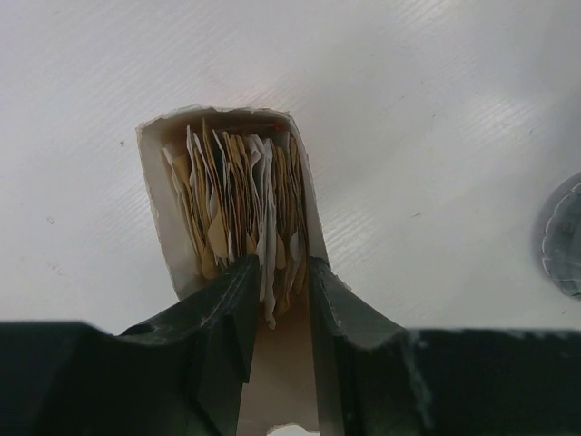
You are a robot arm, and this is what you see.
Camera distance of point x=149, y=155? Answer in centimetres. Just the number.
Answer: 12.8
nearer the camera? point x=265, y=273 or point x=290, y=39
Answer: point x=265, y=273
What's the distance from my viewpoint to point x=13, y=210? Answer in centimetres. Just the number.
Answer: 24.3
